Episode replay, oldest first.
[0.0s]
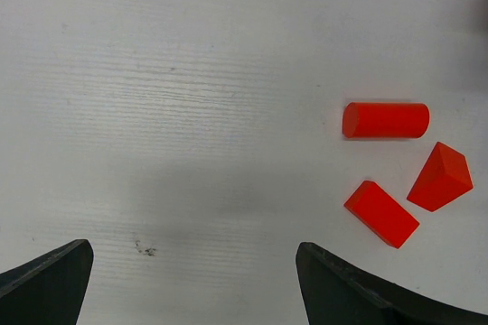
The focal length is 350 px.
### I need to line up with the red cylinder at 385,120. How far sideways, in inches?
4.8 inches to the right

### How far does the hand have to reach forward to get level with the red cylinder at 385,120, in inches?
4.3 inches

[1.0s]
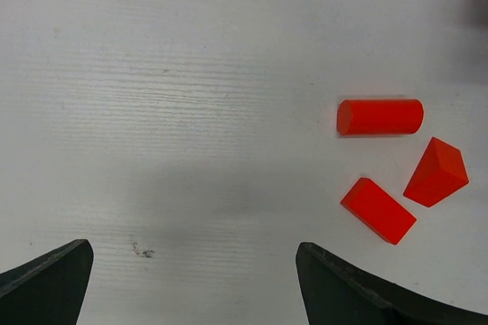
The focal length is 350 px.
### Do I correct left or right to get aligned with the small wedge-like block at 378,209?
Right

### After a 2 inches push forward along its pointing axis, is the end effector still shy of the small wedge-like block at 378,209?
Yes

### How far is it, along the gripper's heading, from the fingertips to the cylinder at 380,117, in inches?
4.4 inches

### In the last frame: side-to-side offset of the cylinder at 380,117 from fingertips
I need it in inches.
4.7 inches to the right

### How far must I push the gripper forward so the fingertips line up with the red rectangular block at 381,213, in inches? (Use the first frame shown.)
3.0 inches

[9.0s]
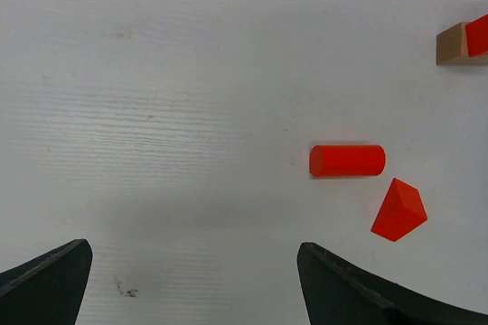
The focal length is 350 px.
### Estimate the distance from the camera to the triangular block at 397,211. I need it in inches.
10.6 inches

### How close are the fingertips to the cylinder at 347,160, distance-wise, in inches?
6.3 inches

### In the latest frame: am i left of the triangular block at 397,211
Yes

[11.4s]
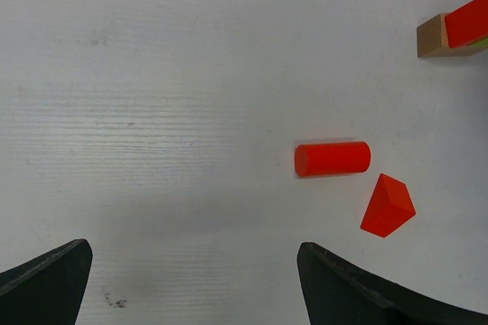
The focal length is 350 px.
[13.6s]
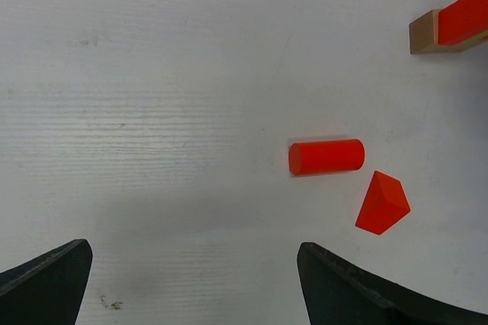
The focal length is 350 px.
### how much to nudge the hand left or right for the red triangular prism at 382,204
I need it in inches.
5.4 inches to the right

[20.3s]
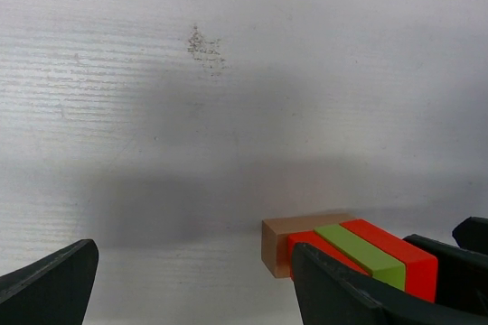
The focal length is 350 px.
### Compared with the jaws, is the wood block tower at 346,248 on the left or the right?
Right

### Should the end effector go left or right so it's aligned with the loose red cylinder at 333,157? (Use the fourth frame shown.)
Right

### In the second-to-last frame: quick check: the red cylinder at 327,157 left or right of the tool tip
Right

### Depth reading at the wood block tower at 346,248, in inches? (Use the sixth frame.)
5.7 inches

